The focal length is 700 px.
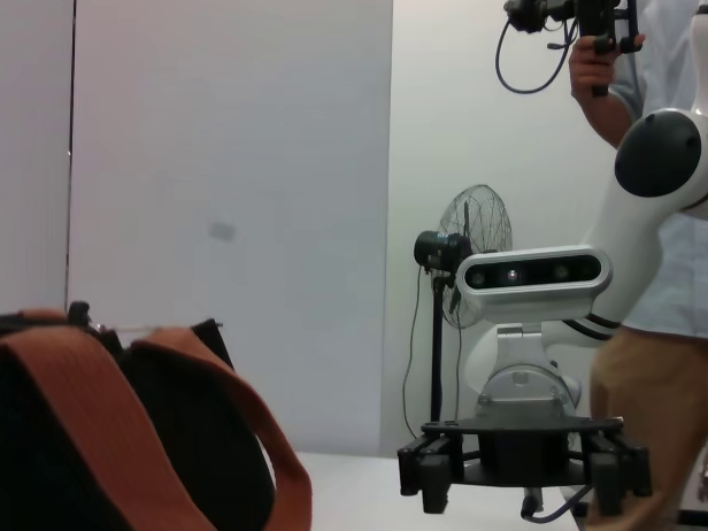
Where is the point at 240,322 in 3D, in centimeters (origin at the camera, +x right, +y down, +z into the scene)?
(-13.9, 7.0, 85.9)

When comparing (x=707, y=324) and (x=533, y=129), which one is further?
(x=533, y=129)

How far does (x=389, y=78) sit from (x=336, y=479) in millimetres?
462

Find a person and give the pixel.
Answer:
(668, 333)

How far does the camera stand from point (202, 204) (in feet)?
2.818

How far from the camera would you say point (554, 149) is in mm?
2744

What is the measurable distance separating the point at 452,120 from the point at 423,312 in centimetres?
77.8

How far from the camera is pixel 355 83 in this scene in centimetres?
83.1

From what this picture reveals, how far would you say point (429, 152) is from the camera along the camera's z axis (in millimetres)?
2780

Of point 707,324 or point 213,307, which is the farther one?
point 707,324

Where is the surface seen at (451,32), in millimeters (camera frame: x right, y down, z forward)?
(377, -907, 2744)

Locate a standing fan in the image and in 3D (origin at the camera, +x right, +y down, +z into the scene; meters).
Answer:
[472, 233], at (0.471, -0.126, 2.778)

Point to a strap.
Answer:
(99, 429)

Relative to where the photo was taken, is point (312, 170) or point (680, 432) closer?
point (312, 170)

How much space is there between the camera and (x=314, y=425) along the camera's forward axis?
851 millimetres

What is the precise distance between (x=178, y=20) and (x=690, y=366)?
0.964 meters

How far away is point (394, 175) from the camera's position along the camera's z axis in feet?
9.208

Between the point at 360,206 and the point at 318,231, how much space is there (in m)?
0.059

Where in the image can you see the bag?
[36, 459]

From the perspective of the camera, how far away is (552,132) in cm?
274.1

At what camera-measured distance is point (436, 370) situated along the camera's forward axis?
2897 mm
